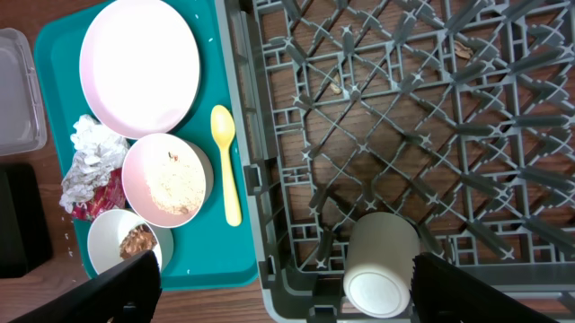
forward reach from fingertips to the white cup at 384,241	146 mm
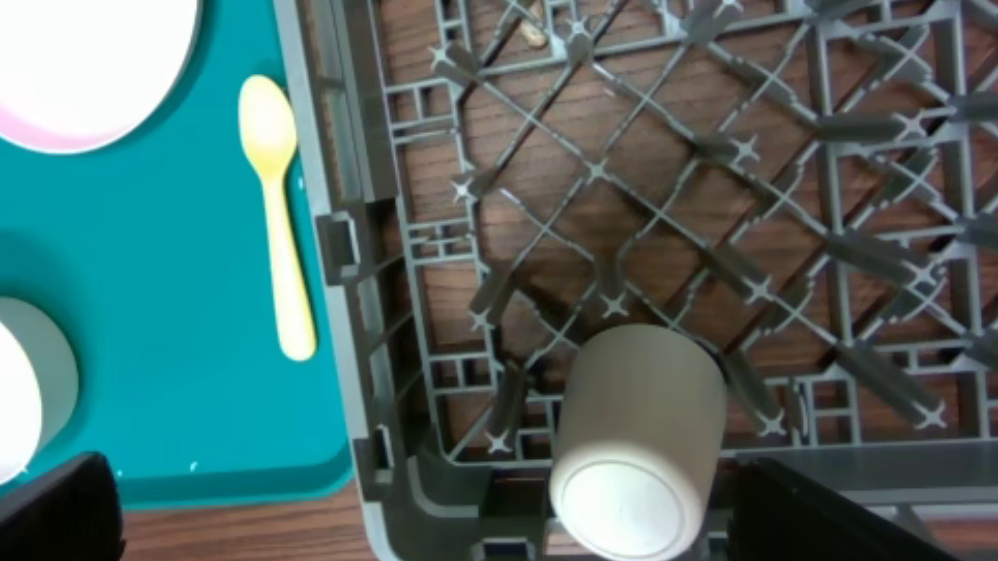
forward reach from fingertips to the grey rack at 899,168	212 mm
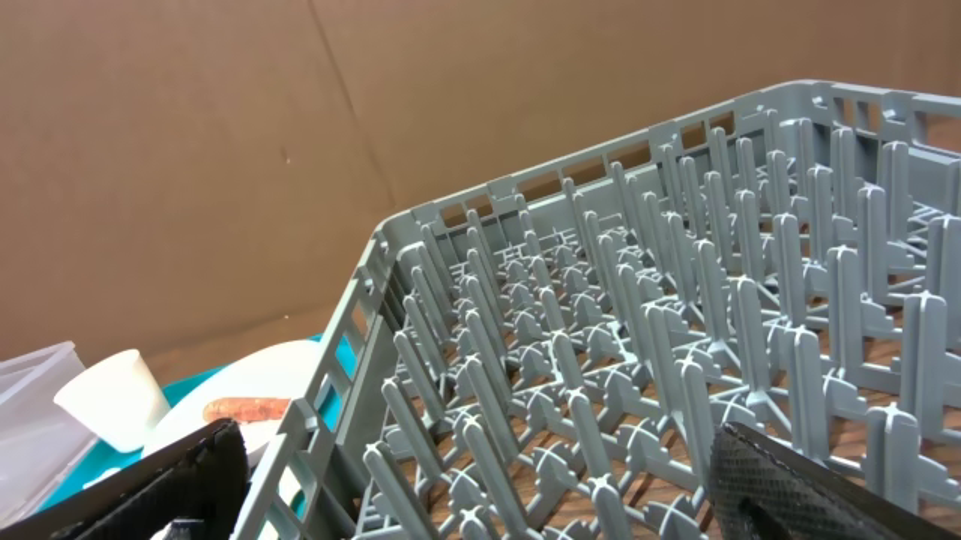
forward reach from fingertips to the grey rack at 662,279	317 mm
